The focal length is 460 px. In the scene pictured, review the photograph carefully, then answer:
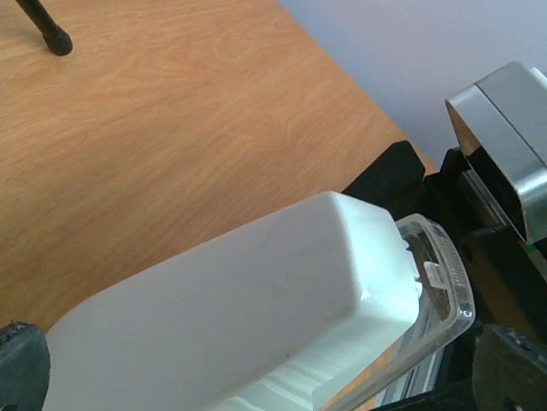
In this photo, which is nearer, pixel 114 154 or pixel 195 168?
pixel 114 154

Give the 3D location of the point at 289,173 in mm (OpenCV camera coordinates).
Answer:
(16, -32, 459)

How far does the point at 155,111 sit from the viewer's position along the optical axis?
396mm

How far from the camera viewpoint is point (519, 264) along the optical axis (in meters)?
0.166

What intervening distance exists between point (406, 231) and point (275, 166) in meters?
0.311

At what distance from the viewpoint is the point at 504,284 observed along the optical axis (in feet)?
0.538

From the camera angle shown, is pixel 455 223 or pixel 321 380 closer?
pixel 321 380

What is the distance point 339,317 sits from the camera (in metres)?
0.119

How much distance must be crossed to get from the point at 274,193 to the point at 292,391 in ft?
0.983

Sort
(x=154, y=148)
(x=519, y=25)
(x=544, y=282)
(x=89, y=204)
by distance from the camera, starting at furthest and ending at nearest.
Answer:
(x=519, y=25)
(x=154, y=148)
(x=89, y=204)
(x=544, y=282)

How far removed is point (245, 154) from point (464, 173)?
0.867 feet

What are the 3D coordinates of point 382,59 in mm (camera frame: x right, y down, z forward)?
(159, -212, 666)

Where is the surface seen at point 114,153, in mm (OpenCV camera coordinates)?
(-121, -40, 346)

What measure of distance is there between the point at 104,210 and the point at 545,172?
27.1cm

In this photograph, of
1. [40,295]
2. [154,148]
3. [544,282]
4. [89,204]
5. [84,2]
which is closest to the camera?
[544,282]

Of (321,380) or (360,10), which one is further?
(360,10)

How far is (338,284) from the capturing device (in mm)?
121

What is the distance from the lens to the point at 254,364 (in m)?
0.130

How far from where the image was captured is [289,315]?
12.7 cm

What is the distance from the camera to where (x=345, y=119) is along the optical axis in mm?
590

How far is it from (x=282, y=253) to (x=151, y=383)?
65 mm

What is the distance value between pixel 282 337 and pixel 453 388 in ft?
0.225

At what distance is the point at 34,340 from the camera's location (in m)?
0.091
